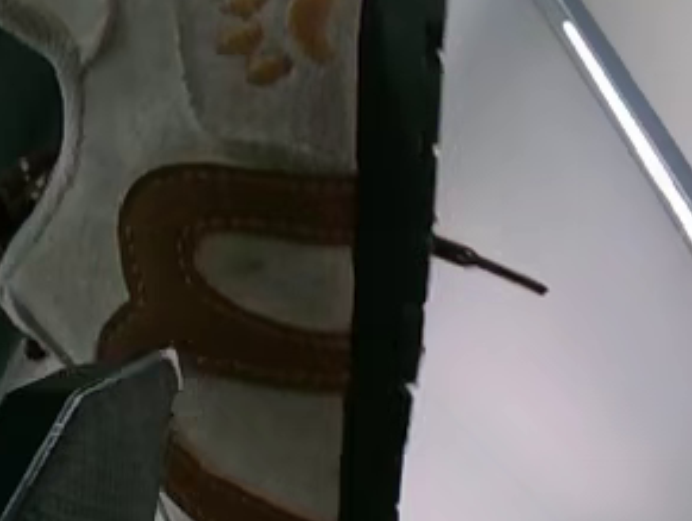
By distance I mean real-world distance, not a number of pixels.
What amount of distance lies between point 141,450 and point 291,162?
0.175 ft

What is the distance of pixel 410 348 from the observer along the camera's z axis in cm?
14.4

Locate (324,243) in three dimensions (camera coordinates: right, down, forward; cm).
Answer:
(-0.3, -0.2, 14.1)

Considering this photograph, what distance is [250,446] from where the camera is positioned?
144 millimetres

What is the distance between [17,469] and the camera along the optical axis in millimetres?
74

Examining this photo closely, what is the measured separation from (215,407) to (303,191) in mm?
36

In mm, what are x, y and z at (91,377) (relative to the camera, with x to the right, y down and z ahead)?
(-25, 11, 91)

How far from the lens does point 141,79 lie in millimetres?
140

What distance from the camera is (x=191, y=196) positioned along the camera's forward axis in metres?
0.139

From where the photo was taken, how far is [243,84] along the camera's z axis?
5.39 inches

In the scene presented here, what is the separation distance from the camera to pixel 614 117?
4.052ft

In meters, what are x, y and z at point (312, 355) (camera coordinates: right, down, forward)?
(-0.005, 0.015, 0.143)

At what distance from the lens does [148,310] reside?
0.139 meters

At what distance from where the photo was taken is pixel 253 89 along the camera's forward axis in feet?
0.449
